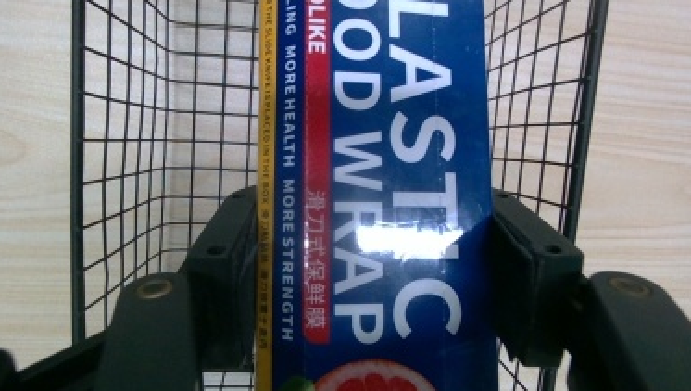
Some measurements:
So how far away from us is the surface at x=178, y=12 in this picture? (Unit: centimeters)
Its depth is about 17.4cm.
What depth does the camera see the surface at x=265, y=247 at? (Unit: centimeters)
Maybe 8.0cm.
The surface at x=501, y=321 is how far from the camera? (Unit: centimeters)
8.2cm, roughly.
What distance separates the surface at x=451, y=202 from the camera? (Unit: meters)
Around 0.083m.
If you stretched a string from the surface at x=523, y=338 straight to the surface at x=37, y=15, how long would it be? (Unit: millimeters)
Around 217mm, point to point.
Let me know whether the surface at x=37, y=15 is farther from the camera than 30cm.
nope
